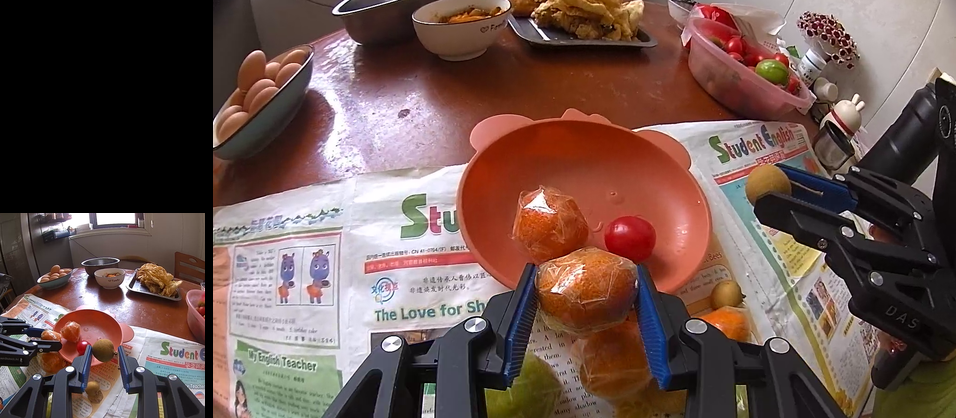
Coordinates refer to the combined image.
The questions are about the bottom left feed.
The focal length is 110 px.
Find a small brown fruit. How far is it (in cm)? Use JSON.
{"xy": [103, 350], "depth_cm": 11.5}
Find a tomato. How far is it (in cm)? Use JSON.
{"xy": [82, 346], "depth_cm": 19.1}
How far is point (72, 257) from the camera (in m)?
1.122
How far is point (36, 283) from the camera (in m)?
0.752
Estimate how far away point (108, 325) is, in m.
0.242
